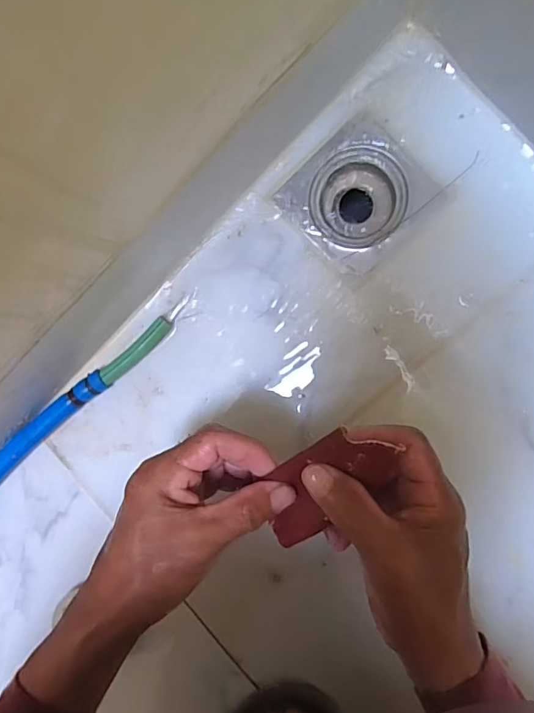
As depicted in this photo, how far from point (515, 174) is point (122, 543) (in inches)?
14.73

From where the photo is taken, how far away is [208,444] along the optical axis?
0.28 metres

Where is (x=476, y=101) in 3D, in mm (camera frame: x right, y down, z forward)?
(156, -189, 366)

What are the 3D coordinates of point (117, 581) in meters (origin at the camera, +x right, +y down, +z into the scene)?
(-0.083, 0.124, 0.257)

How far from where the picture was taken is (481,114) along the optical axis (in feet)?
1.20

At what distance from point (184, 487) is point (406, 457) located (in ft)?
0.43

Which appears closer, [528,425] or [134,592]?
[134,592]

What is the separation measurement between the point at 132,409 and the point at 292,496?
0.608 ft

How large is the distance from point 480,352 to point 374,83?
0.726 ft

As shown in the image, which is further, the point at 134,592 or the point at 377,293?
the point at 377,293

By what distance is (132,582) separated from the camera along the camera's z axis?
0.25 m

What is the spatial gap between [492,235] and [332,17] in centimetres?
19.1

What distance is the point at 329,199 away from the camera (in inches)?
16.11

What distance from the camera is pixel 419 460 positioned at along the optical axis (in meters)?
0.27

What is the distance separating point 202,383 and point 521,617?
0.32 metres

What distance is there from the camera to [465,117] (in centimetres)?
36.8

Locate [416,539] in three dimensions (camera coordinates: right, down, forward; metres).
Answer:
(0.082, 0.099, 0.256)

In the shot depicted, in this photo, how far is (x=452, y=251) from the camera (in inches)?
14.64

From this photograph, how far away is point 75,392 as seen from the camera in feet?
1.31

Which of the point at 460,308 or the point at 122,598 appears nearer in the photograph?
the point at 122,598

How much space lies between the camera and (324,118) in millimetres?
381
